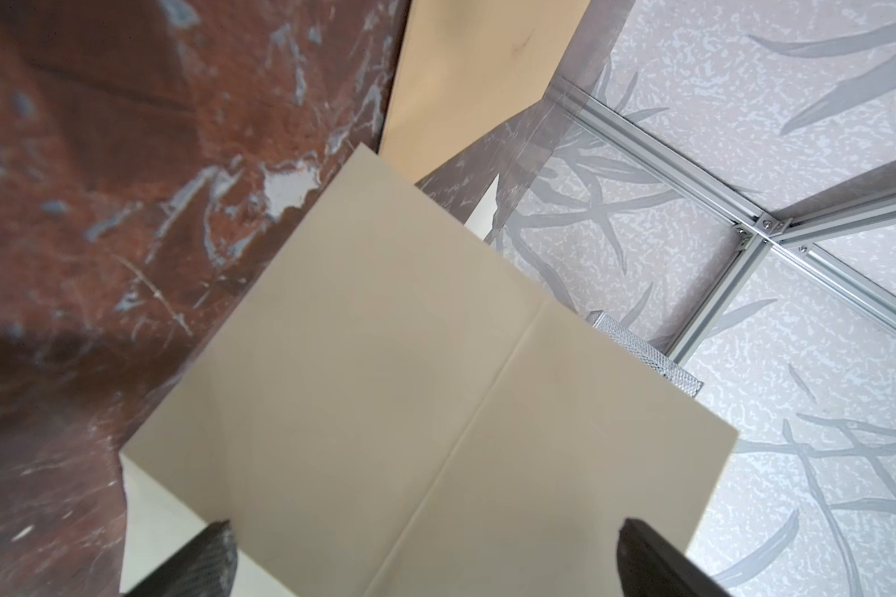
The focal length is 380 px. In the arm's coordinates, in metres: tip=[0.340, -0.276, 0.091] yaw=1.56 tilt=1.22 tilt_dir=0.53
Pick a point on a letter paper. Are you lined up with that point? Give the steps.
Letter paper: at (412, 408)
Where the gripper would land if it went straight down: (277, 420)
Error right in the picture ≈ 0.022 m
Error up in the picture ≈ -0.008 m (measured parallel to the ground, though from here the point appears above the landing spot)
Picture right, in the arm's axes = (cos(yaw), sin(yaw)) = (cos(1.56), sin(1.56)) = (0.011, 1.000)
Picture up, in the arm's axes = (-sin(yaw), cos(yaw)) = (-1.000, 0.011)
Move = error right · picture right + error up · picture up = 0.022 · (0.011, 1.000) + (-0.008) · (-1.000, 0.011) = (0.008, 0.022) m
New position = tip + move = (0.340, -0.276) + (0.008, 0.022) = (0.348, -0.254) m
Distance to move = √(0.008² + 0.022²) = 0.023 m
Lined up (within 0.02 m)? 0.023 ≥ 0.02, so no
